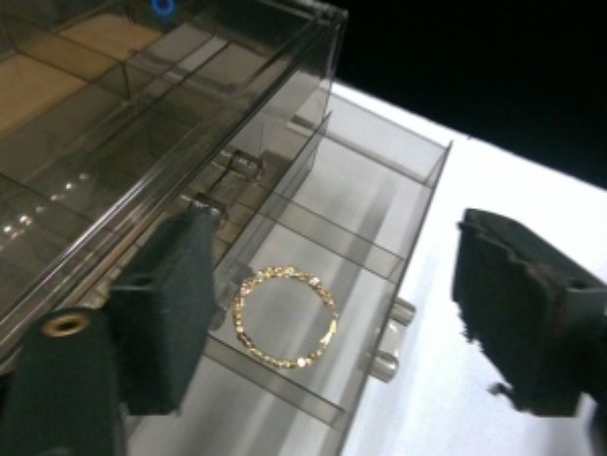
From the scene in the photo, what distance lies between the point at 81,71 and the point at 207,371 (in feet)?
0.470

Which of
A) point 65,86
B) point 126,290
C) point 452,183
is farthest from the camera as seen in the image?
point 452,183

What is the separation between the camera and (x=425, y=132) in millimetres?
329

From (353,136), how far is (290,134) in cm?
6.4

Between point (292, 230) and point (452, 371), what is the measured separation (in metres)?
0.110

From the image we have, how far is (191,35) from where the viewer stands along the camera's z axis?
22.3cm

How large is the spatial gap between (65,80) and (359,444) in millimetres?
204

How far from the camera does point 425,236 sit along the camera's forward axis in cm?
26.7

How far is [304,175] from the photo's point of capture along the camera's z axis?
0.869 feet

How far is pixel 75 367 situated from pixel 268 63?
142 mm

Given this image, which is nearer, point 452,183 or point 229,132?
point 229,132

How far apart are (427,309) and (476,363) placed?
1.37 inches

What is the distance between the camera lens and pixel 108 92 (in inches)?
7.57

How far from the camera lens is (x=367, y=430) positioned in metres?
0.190

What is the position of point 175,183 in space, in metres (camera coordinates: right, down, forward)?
(-0.037, -0.013, 0.127)

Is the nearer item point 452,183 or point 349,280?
point 349,280

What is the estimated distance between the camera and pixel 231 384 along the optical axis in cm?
19.2

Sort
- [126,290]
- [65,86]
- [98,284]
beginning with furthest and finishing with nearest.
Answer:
[65,86], [98,284], [126,290]

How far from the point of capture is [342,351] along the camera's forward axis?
0.211m

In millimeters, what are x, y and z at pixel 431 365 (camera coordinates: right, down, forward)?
(62, 67, 214)

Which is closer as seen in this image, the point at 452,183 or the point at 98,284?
the point at 98,284

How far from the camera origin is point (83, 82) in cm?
19.3

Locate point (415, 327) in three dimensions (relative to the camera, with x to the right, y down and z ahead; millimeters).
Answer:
(57, 51, 226)
